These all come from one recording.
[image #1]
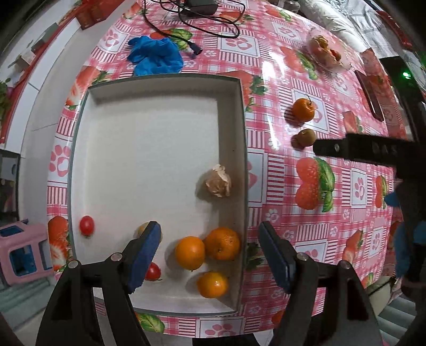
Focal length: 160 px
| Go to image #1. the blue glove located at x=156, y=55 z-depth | 18.4 cm |
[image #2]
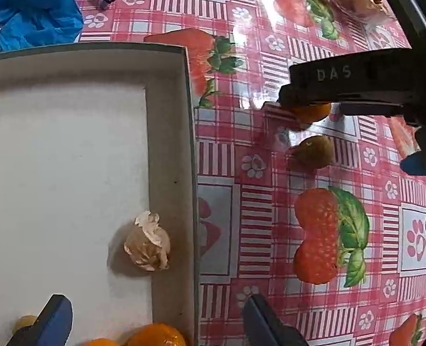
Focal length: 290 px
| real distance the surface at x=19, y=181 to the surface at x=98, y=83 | 8.9 cm |
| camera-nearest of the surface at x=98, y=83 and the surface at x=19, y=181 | The surface at x=19, y=181 |
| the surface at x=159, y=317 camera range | 16.7 cm |
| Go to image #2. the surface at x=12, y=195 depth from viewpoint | 15.8 cm |
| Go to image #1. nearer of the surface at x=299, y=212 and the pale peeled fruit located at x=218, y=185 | The pale peeled fruit located at x=218, y=185 |
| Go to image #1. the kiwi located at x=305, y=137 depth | 18.8 cm |
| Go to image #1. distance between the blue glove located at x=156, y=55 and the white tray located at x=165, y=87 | 7.2 cm |
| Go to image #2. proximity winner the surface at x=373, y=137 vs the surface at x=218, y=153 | The surface at x=218, y=153 |
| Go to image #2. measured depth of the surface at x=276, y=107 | 22.8 cm |
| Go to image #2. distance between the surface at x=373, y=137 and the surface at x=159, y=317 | 25.1 cm |
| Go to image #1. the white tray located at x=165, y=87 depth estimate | 18.4 cm |
